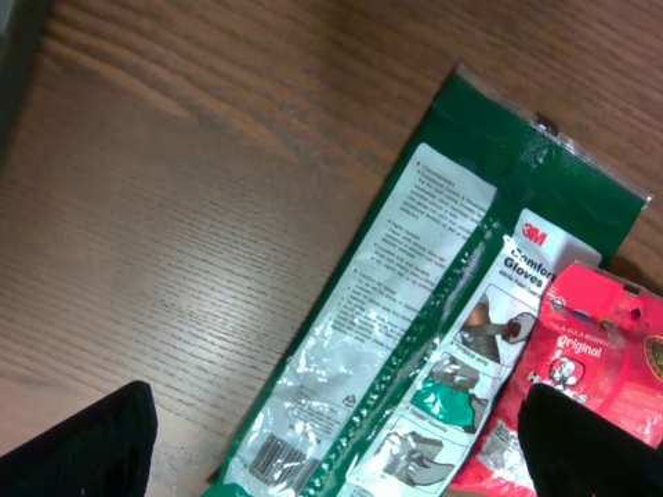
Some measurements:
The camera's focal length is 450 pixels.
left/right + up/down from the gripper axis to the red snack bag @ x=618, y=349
15.9cm to the right, 8.8cm down
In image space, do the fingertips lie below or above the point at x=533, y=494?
above
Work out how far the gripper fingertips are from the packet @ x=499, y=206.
19.0cm
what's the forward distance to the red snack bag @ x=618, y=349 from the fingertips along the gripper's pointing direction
12.9cm
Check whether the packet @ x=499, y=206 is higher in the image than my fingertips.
yes
